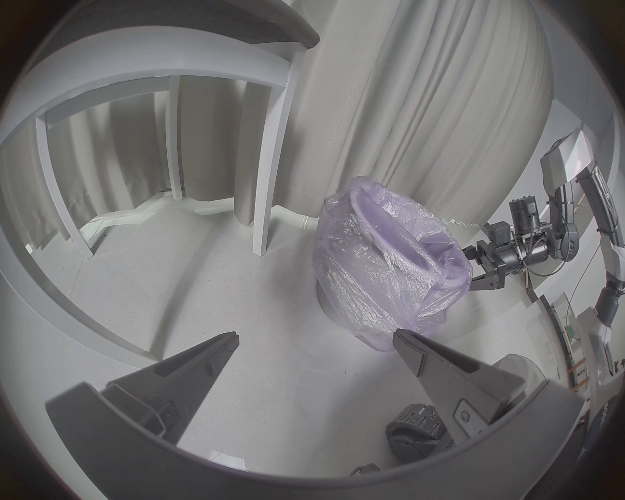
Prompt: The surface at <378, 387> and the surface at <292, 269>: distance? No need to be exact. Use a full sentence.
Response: The direct distance between the surface at <378, 387> and the surface at <292, 269> works out to 33 centimetres.

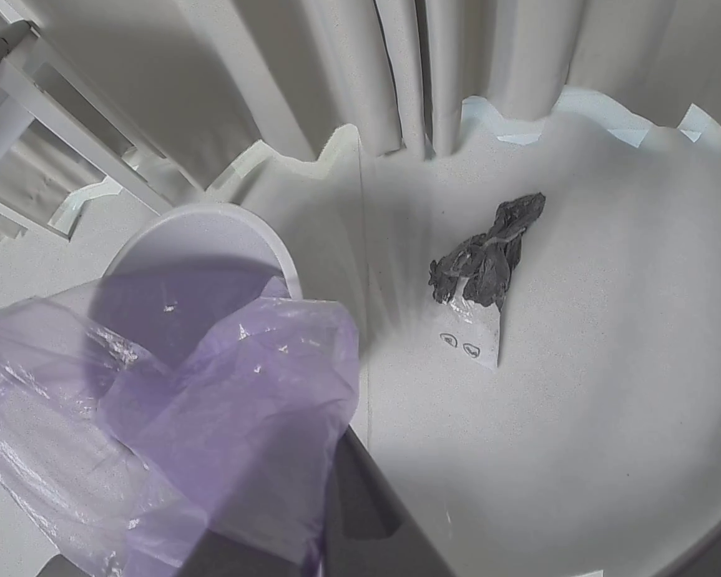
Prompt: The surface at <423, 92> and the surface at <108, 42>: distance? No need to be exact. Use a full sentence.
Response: The direct distance between the surface at <423, 92> and the surface at <108, 42> works out to 41 centimetres.

